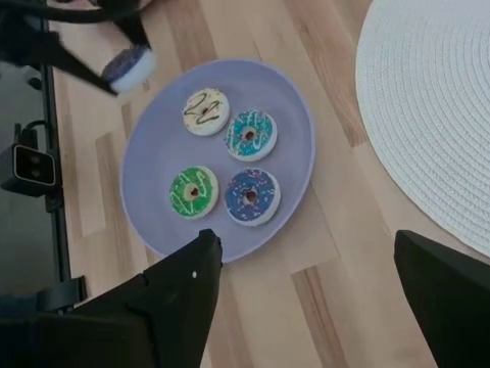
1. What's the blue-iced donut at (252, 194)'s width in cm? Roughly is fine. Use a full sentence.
In reality, the blue-iced donut at (252, 194) is 5 centimeters wide.
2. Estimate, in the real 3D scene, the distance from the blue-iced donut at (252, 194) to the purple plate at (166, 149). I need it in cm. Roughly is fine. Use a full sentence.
The blue-iced donut at (252, 194) and the purple plate at (166, 149) sit about 12 centimeters from each other.
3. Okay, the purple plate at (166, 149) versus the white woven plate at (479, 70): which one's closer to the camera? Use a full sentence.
The purple plate at (166, 149) and the white woven plate at (479, 70) differ in depth, and the closer of them is the white woven plate.
